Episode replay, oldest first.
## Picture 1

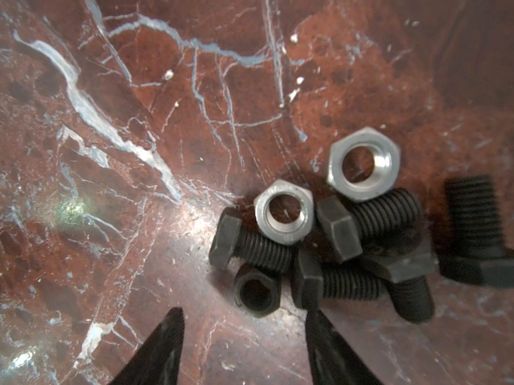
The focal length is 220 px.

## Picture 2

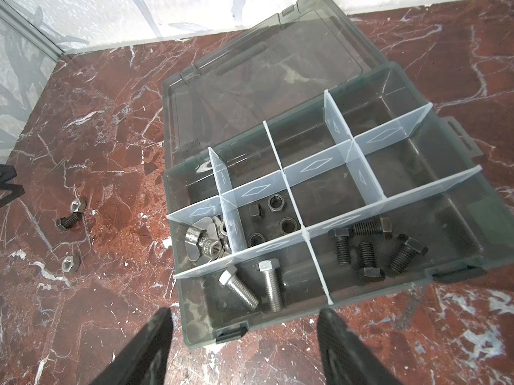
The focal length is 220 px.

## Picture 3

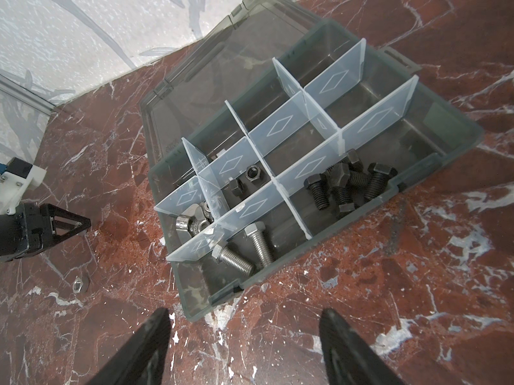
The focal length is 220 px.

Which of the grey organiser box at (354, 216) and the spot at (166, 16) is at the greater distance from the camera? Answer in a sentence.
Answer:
That's the spot at (166, 16).
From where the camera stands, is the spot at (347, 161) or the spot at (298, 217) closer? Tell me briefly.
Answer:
the spot at (298, 217)
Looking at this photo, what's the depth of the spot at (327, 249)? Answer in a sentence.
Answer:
It's about 23.4 cm away.
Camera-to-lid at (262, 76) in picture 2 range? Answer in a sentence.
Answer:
I'd estimate 34.6 cm.
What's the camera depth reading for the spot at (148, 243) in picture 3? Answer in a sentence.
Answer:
It's about 32.9 cm away.
